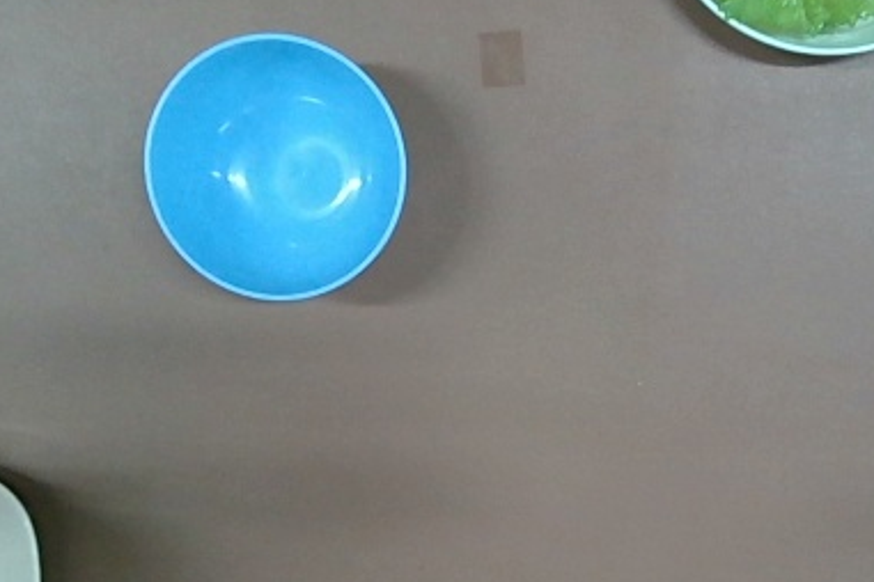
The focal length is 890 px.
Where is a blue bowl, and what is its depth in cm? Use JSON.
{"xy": [276, 147], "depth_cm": 49.8}
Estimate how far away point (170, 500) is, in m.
0.540
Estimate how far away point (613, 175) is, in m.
0.508
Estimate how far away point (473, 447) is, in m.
0.534
